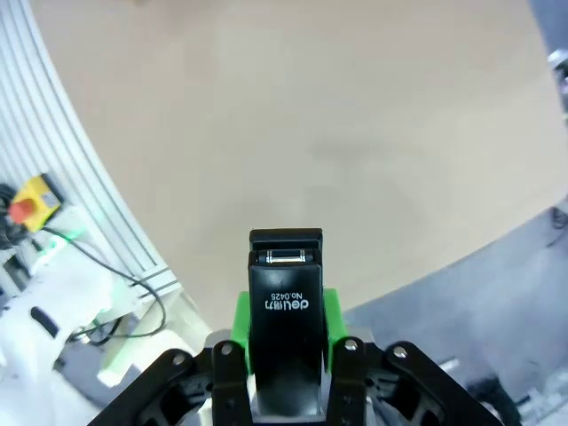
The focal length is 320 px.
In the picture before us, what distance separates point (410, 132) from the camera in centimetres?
33.5

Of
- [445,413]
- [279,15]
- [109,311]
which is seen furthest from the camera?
[109,311]

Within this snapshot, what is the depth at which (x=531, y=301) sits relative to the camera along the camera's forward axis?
1.544 m

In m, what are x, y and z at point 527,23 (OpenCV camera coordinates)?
(0.312, -0.252, 0.270)

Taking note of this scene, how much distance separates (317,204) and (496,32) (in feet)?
1.033

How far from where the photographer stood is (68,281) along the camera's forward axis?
0.455 m

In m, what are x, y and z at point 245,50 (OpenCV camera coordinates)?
(-0.041, -0.177, 0.305)

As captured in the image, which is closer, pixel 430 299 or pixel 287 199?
pixel 287 199

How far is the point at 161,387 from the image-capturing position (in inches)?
3.33

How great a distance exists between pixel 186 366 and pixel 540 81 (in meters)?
0.480

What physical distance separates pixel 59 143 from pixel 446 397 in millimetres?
629

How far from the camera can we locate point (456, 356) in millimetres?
1674

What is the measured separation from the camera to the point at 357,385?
0.083 meters

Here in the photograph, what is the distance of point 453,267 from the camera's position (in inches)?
56.42

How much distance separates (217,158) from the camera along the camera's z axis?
1.147 feet

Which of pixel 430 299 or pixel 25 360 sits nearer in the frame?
pixel 25 360

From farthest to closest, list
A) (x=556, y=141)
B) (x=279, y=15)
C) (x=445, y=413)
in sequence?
(x=556, y=141) > (x=279, y=15) > (x=445, y=413)

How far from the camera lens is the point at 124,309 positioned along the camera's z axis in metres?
0.580

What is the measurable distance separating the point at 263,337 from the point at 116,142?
326mm

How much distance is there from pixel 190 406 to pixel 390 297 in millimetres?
1527

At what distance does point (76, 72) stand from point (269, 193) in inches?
11.24

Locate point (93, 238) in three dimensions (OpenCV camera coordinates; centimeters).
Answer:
(-36.0, 3.6, 53.4)

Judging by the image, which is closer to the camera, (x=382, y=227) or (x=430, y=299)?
(x=382, y=227)
